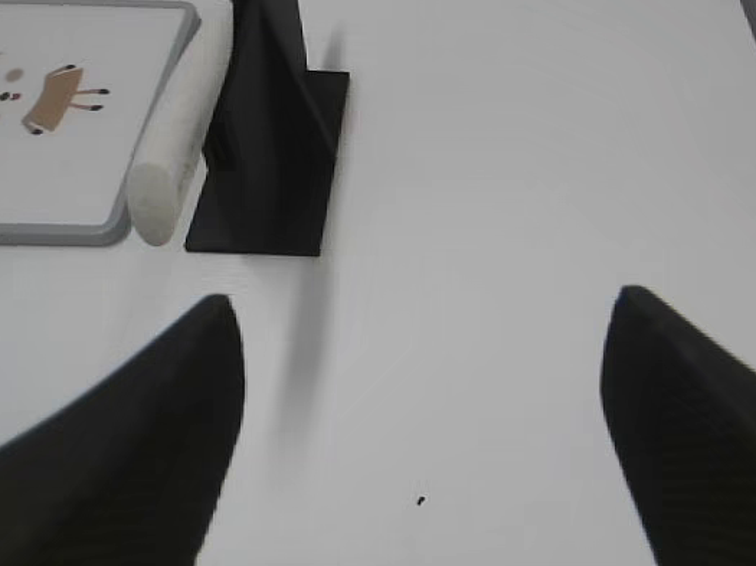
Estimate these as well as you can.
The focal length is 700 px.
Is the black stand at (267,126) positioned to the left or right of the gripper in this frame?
left

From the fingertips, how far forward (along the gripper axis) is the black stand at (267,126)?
~10.6 inches

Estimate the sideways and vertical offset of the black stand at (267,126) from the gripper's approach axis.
3.3 inches left and 1.9 inches down

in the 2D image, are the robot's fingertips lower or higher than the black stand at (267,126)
lower

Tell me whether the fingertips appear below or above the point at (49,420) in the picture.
above

